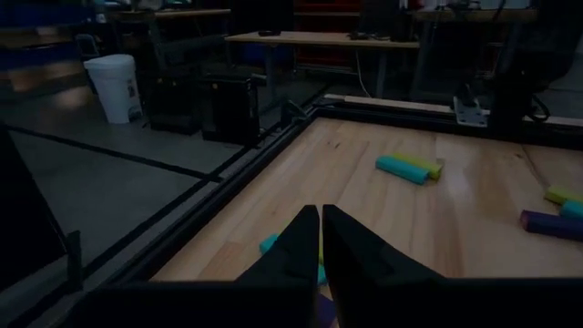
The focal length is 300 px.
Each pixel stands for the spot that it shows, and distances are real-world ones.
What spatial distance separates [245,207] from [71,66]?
4.793 meters

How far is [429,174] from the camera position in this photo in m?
0.424

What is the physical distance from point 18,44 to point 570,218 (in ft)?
16.467

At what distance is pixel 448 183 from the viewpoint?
16.44 inches

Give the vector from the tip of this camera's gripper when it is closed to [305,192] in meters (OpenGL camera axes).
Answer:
(0.006, -0.017, -0.297)

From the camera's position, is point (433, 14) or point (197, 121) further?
point (197, 121)

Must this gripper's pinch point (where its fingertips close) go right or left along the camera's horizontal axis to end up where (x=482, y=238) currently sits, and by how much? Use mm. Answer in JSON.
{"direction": "right", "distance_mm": 197}

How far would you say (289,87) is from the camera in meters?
3.730

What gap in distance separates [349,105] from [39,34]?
4.593 metres

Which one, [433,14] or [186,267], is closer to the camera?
[186,267]

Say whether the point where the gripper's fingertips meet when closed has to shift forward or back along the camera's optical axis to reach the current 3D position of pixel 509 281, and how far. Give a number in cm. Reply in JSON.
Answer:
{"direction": "back", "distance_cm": 7.4}

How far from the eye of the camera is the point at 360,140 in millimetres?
551

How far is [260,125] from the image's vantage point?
2787mm

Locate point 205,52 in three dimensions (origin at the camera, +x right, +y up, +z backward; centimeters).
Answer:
(-112.4, 145.9, -374.8)

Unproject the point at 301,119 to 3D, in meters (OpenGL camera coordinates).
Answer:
(0.015, 0.095, -0.598)

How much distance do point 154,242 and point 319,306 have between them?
175 millimetres

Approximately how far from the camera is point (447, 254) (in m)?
0.302

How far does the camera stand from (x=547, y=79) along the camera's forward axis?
0.479 m

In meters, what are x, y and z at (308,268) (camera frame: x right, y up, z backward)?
(0.003, -0.021, -0.062)

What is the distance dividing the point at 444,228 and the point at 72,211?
6.705 feet

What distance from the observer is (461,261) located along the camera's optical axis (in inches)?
11.60

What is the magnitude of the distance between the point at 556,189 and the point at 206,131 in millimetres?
2531

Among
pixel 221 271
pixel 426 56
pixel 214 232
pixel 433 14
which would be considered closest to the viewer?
pixel 221 271

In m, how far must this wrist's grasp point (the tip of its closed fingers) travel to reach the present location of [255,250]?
0.222

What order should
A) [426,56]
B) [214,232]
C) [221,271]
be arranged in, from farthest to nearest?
[426,56] > [214,232] > [221,271]

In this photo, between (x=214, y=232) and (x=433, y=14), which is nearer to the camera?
(x=214, y=232)

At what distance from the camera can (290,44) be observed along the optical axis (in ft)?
8.986
